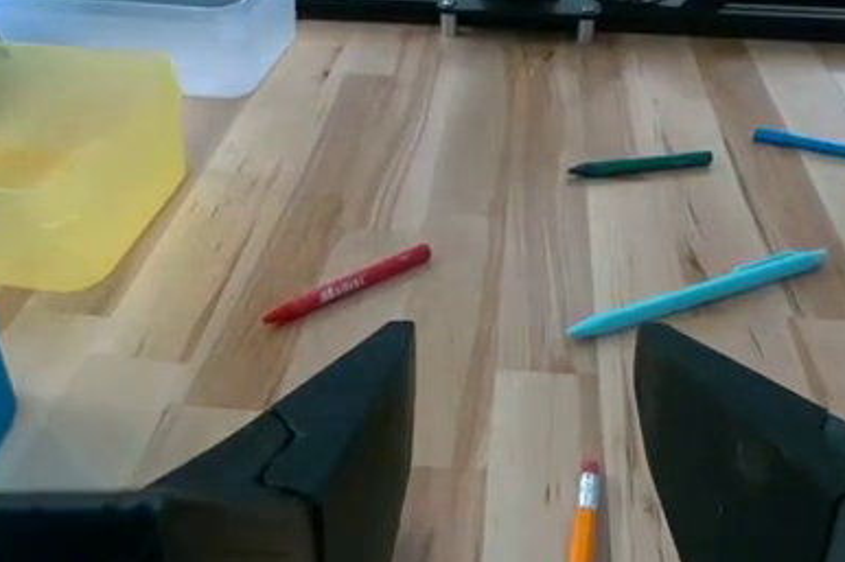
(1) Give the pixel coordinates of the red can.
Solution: not in view
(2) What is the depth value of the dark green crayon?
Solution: 0.414 m
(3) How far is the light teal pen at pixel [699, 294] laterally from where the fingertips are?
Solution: 0.095 m to the right
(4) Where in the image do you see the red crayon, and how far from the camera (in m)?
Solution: [349, 283], 0.337 m
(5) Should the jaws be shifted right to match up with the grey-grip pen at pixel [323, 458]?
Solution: not in view
